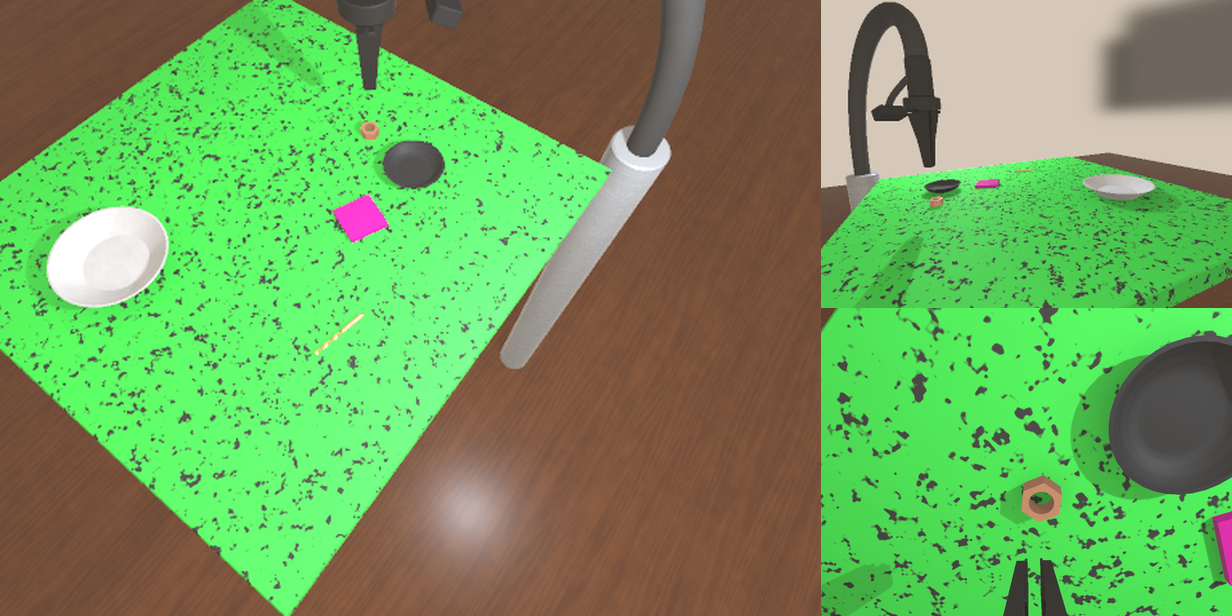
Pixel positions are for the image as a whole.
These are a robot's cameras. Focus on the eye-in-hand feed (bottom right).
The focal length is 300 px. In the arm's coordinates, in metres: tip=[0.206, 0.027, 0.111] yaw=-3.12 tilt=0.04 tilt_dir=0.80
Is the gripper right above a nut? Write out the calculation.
Nut: pixel (1041, 509)
Spot straight below the gripper: (1035, 487)
Error right in the picture ≈ 0.005 m
Error up in the picture ≈ -0.013 m
Picture right, in the arm's axes = (cos(yaw), sin(yaw)) = (cos(-3.12), sin(-3.12)) = (-1.000, -0.022)
Picture up, in the arm's axes = (-sin(yaw), cos(yaw)) = (0.022, -1.000)
Move = error right · picture right + error up · picture up = 0.005 · (-1.000, -0.022) + (-0.013) · (0.022, -1.000) = (-0.005, 0.013) m
Target = tip + move = (0.206, 0.027) + (-0.005, 0.013) = (0.201, 0.040) m
Length of the move = √((-0.005)² + 0.013²) = 0.014 m
Lined up (within 0.02 m)? 0.014 < 0.02, so yes
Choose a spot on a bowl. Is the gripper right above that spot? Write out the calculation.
Bowl: pixel (1177, 417)
Spot straight below the gripper: (1035, 487)
Error right in the picture ≈ 0.089 m
Error up in the picture ≈ 0.049 m
Picture right, in the arm's axes = (cos(yaw), sin(yaw)) = (cos(-3.12), sin(-3.12)) = (-1.000, -0.022)
Picture up, in the arm's axes = (-sin(yaw), cos(yaw)) = (0.022, -1.000)
Move = error right · picture right + error up · picture up = 0.089 · (-1.000, -0.022) + 0.049 · (0.022, -1.000) = (-0.088, -0.051) m
Target = tip + move = (0.206, 0.027) + (-0.088, -0.051) = (0.118, -0.024) m
Length of the move = √((-0.088)² + (-0.051)²) = 0.102 m
Lined up (within 0.02 m)? 0.102 ≥ 0.02, so no
